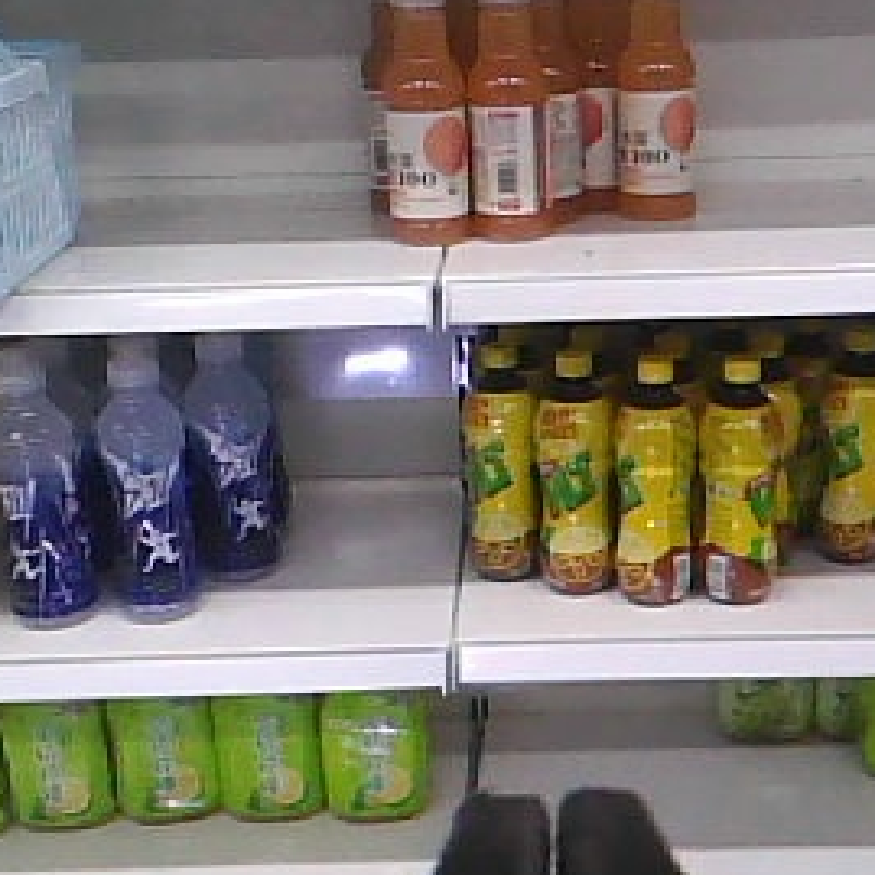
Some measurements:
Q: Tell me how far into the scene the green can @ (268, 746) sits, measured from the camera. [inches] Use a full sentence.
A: From where the picture was taken, the green can @ (268, 746) is about 57.7 in away.
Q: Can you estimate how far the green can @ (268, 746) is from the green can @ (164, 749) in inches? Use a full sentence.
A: Measured in 3D, the distance from the green can @ (164, 749) to the green can @ (268, 746) is 3.8 in.
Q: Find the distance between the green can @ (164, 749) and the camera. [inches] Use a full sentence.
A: The photo places the green can @ (164, 749) at a depth of 58.1 in.
